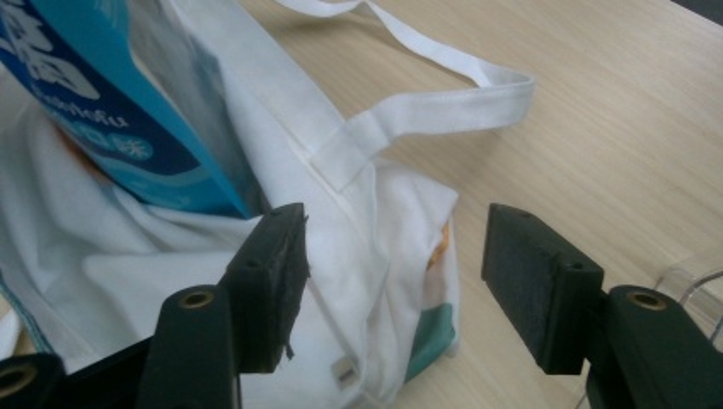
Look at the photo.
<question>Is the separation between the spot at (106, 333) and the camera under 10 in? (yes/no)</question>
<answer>Yes</answer>
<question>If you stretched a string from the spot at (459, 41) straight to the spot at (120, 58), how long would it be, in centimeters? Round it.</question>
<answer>It's about 27 cm.</answer>
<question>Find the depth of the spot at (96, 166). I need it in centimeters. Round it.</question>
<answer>It's roughly 18 cm from the lens.</answer>
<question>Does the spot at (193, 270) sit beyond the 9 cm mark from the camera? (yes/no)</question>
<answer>Yes</answer>
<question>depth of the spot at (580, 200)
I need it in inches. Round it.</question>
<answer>9 in or so.</answer>
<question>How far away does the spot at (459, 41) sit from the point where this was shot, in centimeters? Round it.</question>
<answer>Roughly 31 cm from the viewpoint.</answer>
